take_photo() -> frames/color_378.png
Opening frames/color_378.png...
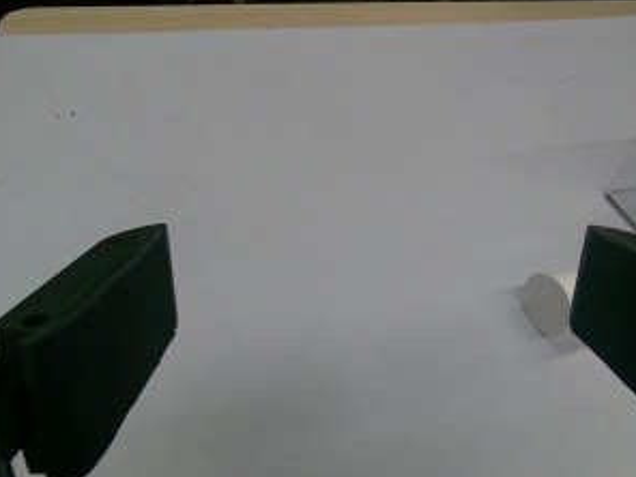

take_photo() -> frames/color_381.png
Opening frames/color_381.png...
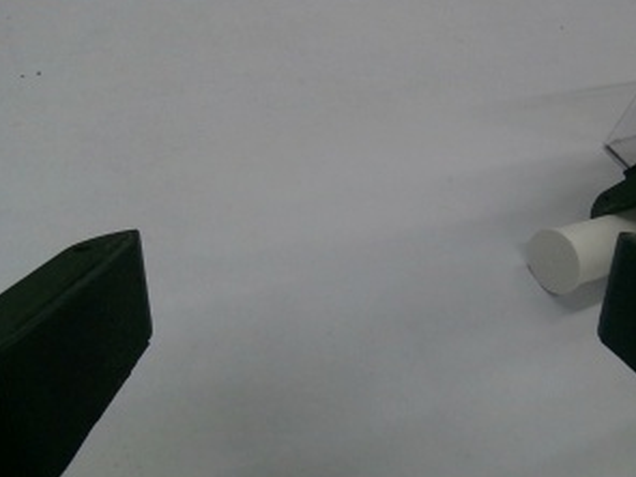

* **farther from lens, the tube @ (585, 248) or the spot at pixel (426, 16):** The spot at pixel (426, 16)
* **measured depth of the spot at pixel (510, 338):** 0.17m
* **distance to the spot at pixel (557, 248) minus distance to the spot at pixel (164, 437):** 0.03m
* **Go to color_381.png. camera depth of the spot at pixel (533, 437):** 0.15m
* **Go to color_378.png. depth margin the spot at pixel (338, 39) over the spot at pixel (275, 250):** 0.15m
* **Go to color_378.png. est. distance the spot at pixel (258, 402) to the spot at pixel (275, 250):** 0.07m
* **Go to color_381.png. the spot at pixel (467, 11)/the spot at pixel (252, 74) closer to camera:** The spot at pixel (252, 74)
